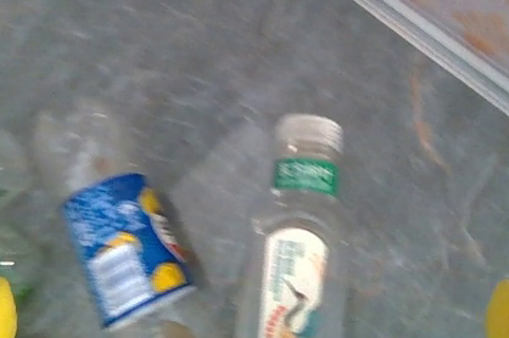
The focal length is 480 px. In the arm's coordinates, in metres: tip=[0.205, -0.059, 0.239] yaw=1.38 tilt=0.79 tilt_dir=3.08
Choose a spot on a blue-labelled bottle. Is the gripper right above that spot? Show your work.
Blue-labelled bottle: at (123, 254)
Going straight down, the gripper lands at: (290, 292)
Offset right in the picture ≈ -0.092 m
Offset up in the picture ≈ 0.020 m
Picture right, in the arm's axes = (cos(yaw), sin(yaw)) = (cos(1.38), sin(1.38)) = (0.190, 0.982)
Picture up, in the arm's axes = (-sin(yaw), cos(yaw)) = (-0.982, 0.190)
Move = offset right × picture right + offset up × picture up = -0.092 × (0.190, 0.982) + 0.020 × (-0.982, 0.190) = (-0.037, -0.087) m
Goal = tip + move = (0.205, -0.059) + (-0.037, -0.087) = (0.168, -0.146) m
Distance to move = √((-0.037)² + (-0.087)²) = 0.095 m
Lined up (within 0.02 m)? 0.095 ≥ 0.02, so no
